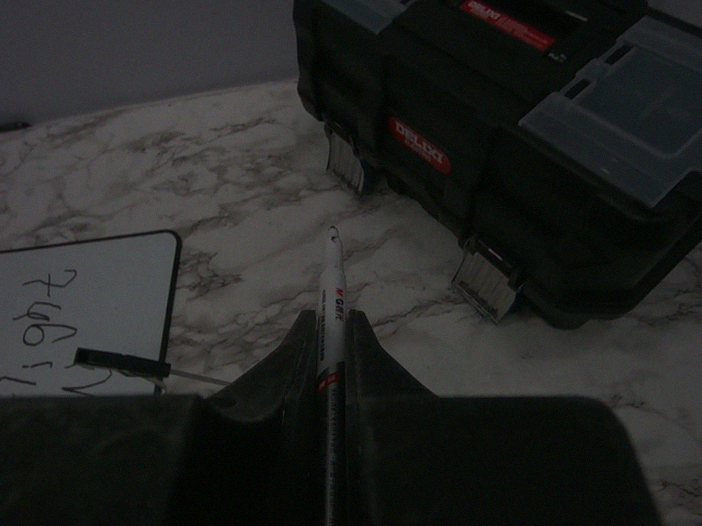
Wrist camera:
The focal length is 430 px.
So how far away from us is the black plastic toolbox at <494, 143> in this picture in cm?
31.6cm
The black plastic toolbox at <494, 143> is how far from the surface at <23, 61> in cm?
69.6cm
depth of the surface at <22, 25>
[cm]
57.6cm
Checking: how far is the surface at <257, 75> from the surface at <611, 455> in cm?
72.5cm
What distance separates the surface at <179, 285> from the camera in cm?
53.2cm
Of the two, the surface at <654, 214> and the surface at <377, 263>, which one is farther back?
the surface at <377, 263>
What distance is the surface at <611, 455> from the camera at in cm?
3.7cm
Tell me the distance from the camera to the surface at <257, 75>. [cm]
66.7cm
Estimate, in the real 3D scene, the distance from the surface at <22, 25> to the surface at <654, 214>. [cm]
76.2cm
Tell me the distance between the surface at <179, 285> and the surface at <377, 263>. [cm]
24.7cm
